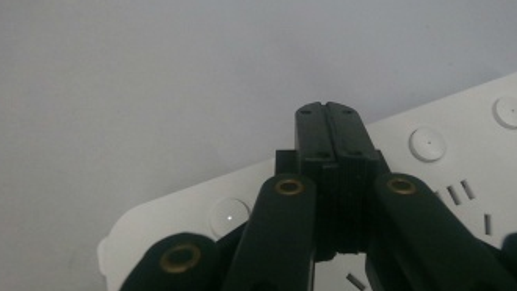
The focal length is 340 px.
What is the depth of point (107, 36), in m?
0.192
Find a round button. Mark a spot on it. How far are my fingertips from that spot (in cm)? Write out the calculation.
Where the fingertips would meet: at (313, 129), depth ≈ 11.2 cm
Round button: at (426, 141), depth ≈ 14.2 cm
Forward = object depth − fingertip depth = 14.2 − 11.2 = 3.0 cm
Right of the fingertips ≈ 5.0 cm
Down from the fingertips ≈ 0.7 cm
Straight-line distance = √(forward² + right² + down²) = √(3.0² + 5.0² + 0.7²) = 5.9 cm
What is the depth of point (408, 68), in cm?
19.3
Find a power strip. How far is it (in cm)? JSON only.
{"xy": [502, 146], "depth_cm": 14.4}
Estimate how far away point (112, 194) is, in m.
0.159
